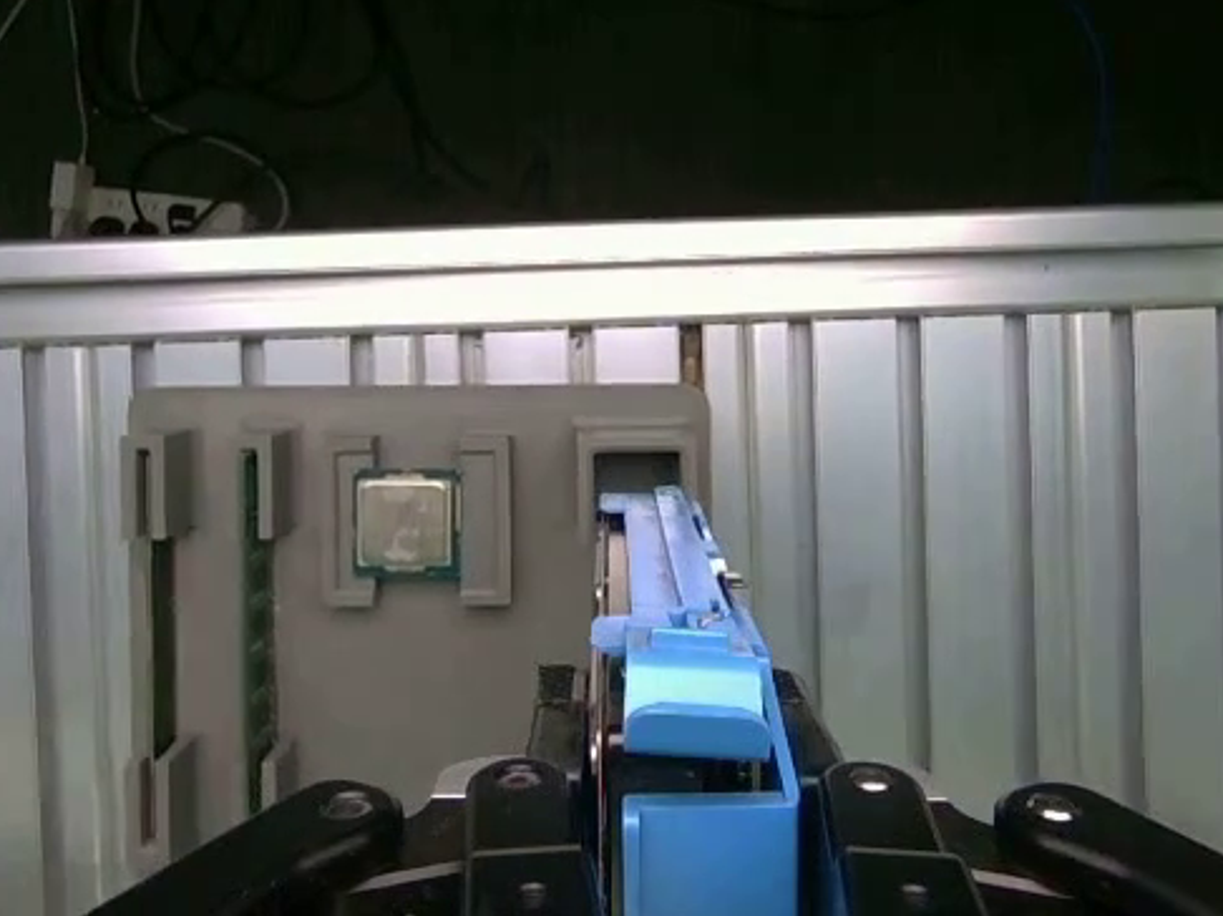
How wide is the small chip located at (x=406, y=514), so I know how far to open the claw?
0.035 m
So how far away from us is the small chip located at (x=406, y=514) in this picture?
0.341 m
